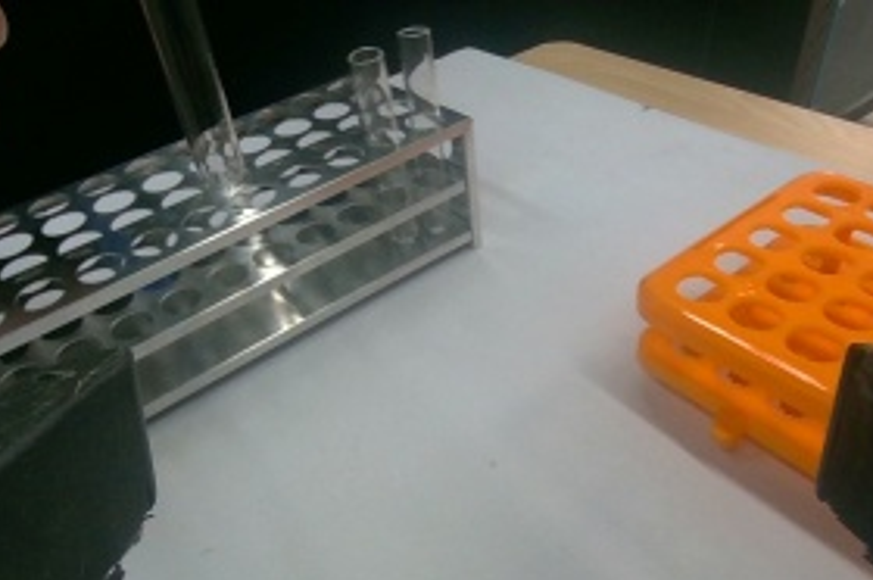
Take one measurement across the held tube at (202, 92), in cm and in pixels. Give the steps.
Physical size ≈ 2.0 cm
Endpoints: (173, 102), (220, 86)
Size in the image = √((220 − 173)² + (102 − 86)²) = 50 px
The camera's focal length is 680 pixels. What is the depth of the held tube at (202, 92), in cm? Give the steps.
Depth = focal length × physical size ÷ size in the image = 680 × 2.0 ÷ 50 = 27.2 cm
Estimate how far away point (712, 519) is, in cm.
23.7
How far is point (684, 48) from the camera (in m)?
1.340
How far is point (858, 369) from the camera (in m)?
0.076
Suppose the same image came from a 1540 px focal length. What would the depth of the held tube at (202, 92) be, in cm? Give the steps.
Depth = focal length × physical size ÷ size in the image = 1540 × 2.0 ÷ 50 = 61.6 cm
